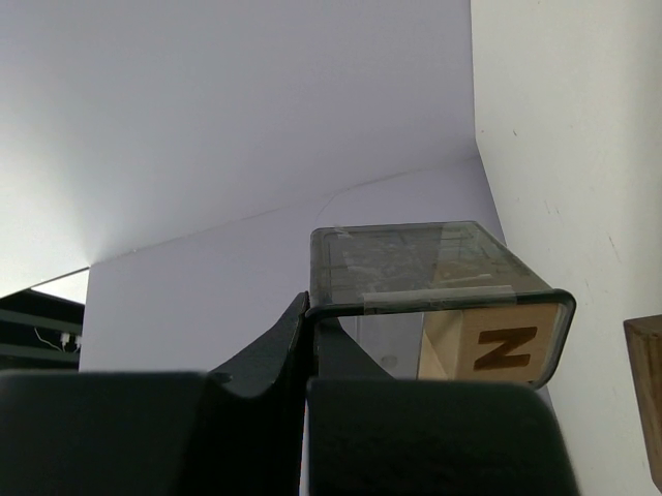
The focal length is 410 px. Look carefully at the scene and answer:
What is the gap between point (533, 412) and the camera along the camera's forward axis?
3.1 cm

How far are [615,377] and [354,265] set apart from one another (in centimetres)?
21.1

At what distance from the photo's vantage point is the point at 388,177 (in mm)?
731

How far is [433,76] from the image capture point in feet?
1.716

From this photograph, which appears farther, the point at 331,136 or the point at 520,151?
the point at 331,136

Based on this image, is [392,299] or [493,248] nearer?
[392,299]

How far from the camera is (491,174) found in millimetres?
594

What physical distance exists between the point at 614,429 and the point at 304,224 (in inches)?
22.28

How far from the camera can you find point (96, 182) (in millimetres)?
633

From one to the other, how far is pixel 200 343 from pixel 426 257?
67.9 centimetres

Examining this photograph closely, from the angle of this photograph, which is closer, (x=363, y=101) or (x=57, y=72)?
(x=57, y=72)

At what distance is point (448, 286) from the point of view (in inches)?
4.87

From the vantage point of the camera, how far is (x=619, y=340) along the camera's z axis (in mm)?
225

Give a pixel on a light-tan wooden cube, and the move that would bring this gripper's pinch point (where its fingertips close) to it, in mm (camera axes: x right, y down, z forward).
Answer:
[502,346], offset (59, 12, -26)

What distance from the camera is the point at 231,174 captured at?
665 mm

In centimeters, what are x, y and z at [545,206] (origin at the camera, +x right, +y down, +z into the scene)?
(17.3, -3.6, 32.1)

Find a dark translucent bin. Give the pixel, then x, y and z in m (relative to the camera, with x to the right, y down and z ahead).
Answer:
(414, 264), at (0.030, 0.005, 0.141)

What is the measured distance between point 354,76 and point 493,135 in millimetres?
188

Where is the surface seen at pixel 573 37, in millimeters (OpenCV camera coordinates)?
(116, -101, 190)

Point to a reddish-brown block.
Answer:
[649,397]
